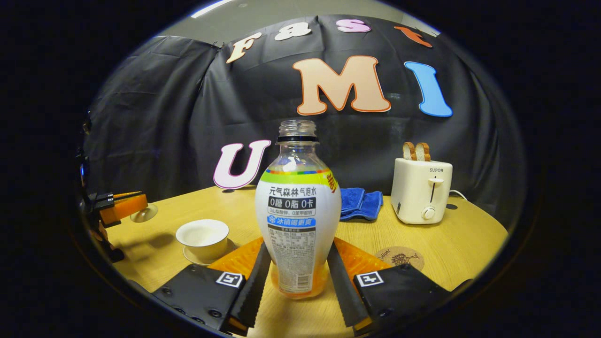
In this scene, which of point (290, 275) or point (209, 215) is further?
point (209, 215)

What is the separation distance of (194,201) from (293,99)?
0.646 m

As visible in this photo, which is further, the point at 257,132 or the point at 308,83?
the point at 257,132

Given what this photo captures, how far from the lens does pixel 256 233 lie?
300 millimetres

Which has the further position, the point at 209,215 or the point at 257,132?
the point at 257,132

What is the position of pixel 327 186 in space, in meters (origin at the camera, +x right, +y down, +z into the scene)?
(0.016, 0.009, 0.089)

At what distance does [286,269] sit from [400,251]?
0.223 metres

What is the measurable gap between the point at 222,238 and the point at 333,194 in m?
0.169

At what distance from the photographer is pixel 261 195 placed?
3.58 inches

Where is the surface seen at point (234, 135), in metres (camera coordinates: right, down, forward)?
(-0.386, -0.244, 0.789)

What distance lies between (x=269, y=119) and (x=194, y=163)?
21.35 inches

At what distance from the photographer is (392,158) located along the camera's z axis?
19.83 inches

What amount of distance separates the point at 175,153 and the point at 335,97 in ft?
2.900

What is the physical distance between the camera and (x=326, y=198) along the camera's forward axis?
0.087 meters

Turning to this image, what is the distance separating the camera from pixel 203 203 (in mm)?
453

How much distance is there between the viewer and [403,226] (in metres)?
0.279

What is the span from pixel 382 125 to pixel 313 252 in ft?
1.852

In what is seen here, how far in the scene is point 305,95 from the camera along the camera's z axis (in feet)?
1.895

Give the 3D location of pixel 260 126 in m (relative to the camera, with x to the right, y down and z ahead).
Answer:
(-0.202, -0.262, 0.704)

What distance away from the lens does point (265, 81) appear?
63.5 centimetres

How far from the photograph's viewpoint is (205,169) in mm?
754

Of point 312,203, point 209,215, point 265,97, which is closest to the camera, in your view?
point 312,203

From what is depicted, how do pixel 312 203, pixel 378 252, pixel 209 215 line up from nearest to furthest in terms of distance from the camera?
pixel 312 203, pixel 378 252, pixel 209 215
